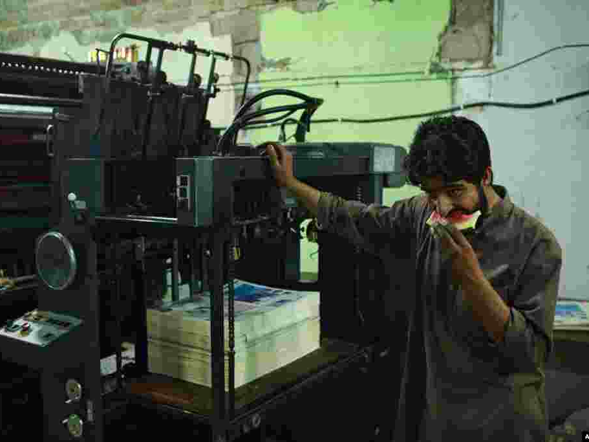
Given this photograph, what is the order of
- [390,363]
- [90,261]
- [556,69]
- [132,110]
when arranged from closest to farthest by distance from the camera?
[90,261]
[132,110]
[390,363]
[556,69]

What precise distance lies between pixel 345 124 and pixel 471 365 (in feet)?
5.22

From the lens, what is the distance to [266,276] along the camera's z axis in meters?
1.80

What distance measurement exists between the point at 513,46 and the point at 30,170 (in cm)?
182

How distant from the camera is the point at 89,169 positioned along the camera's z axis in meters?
1.16

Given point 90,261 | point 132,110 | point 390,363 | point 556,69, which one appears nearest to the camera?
point 90,261

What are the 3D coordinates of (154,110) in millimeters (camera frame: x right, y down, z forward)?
(-357, -282, 1495)

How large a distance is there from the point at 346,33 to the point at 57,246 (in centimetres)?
182

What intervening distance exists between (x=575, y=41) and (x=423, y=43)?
574 millimetres

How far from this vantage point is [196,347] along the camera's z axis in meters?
1.27

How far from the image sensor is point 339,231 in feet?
4.67

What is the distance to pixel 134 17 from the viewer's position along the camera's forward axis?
3.33 meters

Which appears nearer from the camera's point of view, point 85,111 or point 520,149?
point 85,111

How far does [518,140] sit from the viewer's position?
2.31 m

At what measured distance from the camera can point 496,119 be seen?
2.34 meters

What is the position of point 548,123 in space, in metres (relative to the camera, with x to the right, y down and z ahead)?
(0.98, -0.38, 2.25)

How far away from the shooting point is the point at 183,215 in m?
1.00

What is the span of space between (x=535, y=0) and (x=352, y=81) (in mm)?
799

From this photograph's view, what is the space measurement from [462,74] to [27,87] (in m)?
1.63

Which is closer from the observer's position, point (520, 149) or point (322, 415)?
point (322, 415)

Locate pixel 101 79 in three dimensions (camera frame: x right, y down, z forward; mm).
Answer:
(-441, -323, 1336)

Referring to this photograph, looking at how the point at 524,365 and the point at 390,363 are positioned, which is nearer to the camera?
the point at 524,365

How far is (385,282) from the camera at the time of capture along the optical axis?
65.0 inches
